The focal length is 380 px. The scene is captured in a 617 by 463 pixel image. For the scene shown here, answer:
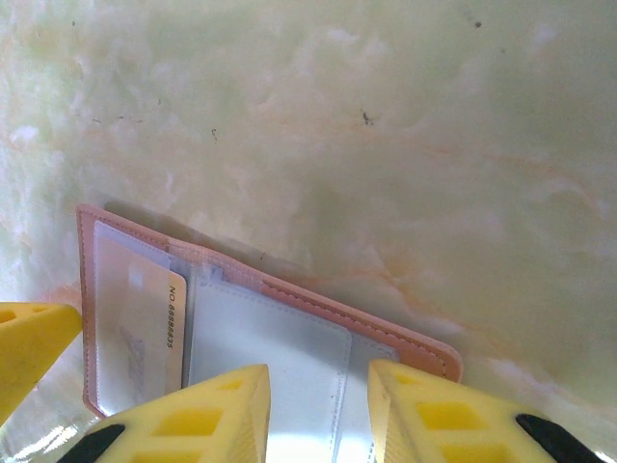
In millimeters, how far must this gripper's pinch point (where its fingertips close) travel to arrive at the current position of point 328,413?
25

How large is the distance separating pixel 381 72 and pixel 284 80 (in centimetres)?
2.9

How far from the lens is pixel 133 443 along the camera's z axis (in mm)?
59

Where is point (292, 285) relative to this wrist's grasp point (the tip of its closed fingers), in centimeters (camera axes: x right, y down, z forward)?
(-0.7, -2.0, 2.0)

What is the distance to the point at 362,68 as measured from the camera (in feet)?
0.305

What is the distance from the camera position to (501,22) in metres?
0.076

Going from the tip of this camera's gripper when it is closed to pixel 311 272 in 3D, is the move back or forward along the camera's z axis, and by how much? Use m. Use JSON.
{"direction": "forward", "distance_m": 0.018}

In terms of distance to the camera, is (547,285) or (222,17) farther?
(222,17)

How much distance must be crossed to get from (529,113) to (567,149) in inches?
0.40

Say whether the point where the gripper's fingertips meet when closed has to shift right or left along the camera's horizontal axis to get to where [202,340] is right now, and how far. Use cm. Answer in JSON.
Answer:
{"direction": "left", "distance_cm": 4.0}

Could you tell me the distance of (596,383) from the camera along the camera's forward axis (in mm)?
78

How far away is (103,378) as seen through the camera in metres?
0.178

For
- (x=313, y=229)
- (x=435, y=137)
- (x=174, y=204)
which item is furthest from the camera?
(x=174, y=204)

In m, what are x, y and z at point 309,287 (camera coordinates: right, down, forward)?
(0.000, 0.017, 0.112)

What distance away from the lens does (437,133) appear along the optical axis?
0.086 meters

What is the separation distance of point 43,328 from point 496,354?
18.9 centimetres

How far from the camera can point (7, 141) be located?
0.200 metres

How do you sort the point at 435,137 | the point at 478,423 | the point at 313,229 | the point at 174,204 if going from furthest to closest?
the point at 174,204 > the point at 313,229 > the point at 435,137 > the point at 478,423

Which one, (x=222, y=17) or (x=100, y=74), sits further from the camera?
(x=100, y=74)

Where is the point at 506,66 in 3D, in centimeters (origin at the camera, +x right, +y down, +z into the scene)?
(4.1, -3.4, 7.7)

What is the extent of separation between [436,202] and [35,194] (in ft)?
0.663

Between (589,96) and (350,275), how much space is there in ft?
0.215

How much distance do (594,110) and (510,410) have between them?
0.190 feet

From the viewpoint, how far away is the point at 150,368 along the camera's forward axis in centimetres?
15.1

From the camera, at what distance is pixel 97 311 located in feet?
0.549

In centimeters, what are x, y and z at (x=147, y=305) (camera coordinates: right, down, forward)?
(-6.4, 2.8, 14.5)
